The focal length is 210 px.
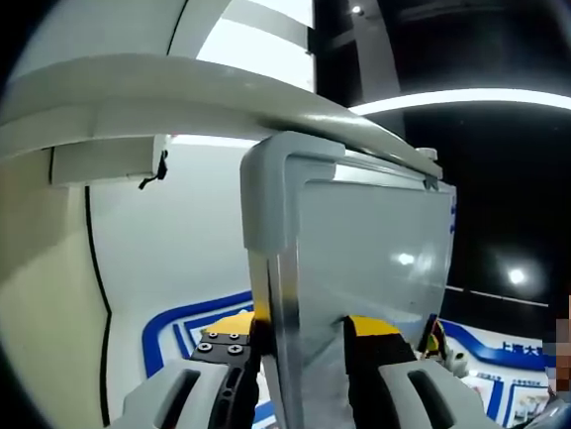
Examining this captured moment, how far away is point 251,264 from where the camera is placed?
0.092m

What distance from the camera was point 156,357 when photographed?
2.766ft

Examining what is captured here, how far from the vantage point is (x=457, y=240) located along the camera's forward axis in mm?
1433

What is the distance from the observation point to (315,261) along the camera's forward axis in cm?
10.5

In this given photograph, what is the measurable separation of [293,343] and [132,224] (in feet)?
4.349

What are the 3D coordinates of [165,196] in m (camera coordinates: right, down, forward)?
(-0.755, -0.116, 1.166)

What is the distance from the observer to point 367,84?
6.077 feet

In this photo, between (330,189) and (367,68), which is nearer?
(330,189)

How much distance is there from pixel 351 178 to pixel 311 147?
0.039m

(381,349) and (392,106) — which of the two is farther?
(392,106)

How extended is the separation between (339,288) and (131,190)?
1325 millimetres

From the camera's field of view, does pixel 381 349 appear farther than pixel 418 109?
No

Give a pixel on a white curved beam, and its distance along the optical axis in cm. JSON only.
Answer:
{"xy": [160, 99], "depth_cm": 5.7}

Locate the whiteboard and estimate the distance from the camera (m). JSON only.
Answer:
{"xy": [358, 268], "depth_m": 0.134}

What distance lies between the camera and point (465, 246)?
1368mm

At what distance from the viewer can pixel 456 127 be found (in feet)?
4.156

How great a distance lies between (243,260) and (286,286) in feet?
5.135

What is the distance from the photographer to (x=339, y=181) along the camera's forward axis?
4.47 inches

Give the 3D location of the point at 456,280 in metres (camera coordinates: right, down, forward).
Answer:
(1.637, 0.627, 1.432)
